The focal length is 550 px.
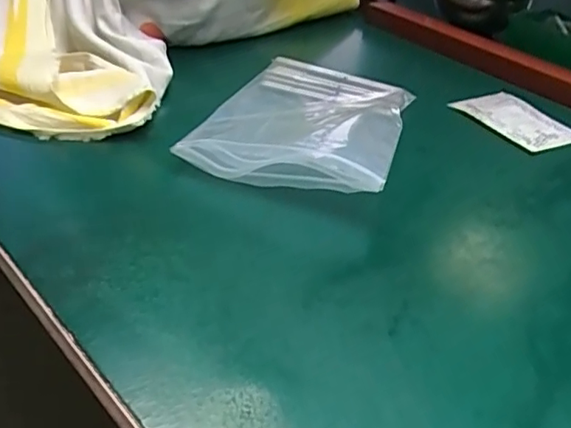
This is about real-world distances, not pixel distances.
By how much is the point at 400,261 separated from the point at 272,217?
0.092 m

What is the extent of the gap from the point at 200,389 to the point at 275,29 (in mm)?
489

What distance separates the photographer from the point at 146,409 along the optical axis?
253 mm

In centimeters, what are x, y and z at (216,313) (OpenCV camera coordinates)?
(-3.8, 5.4, 30.2)

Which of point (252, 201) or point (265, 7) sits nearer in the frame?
point (252, 201)

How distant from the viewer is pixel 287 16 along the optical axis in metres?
0.641

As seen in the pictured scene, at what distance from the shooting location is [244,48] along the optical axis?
0.641 metres

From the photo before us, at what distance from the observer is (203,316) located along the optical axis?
0.979ft

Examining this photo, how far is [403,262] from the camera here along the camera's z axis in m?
0.367

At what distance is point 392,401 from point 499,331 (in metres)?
0.092

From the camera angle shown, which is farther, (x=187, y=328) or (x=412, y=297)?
(x=412, y=297)

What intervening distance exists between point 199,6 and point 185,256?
30.4cm

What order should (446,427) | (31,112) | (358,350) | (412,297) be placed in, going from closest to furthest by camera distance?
(446,427)
(358,350)
(412,297)
(31,112)

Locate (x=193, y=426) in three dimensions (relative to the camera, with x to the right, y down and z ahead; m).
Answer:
(-0.041, 0.095, 0.247)

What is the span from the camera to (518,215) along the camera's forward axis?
1.372ft

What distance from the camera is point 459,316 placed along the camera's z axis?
33.1cm

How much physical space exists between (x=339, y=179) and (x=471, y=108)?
0.227 metres

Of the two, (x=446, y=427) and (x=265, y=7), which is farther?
(x=265, y=7)

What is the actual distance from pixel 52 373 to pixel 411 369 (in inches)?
64.41

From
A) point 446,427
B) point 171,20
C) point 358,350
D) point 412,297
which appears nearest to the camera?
point 446,427

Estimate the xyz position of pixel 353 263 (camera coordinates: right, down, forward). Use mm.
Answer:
(45, 33, 365)

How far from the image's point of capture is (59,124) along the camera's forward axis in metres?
0.425

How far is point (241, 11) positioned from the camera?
1.909ft
